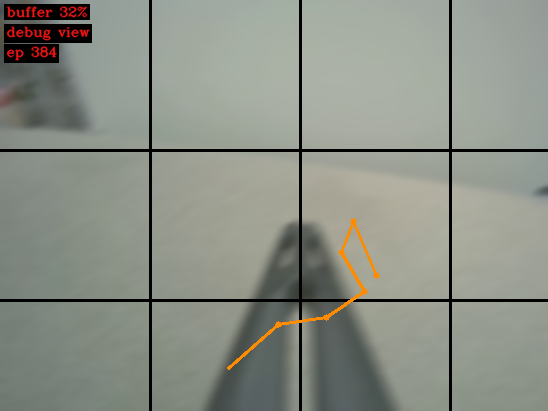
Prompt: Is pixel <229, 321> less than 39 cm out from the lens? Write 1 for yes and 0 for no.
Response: 1

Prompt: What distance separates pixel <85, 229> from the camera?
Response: About 30.1 cm from the camera.

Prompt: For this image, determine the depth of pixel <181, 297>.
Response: I'd estimate 24.3 cm.

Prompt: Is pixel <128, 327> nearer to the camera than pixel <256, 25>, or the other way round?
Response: I'd say pixel <128, 327>.

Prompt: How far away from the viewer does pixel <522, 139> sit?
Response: Depth: 50.8 cm.

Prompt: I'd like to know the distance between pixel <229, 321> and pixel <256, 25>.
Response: I get 52.6 cm.

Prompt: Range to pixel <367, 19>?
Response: It's about 46.6 cm away.

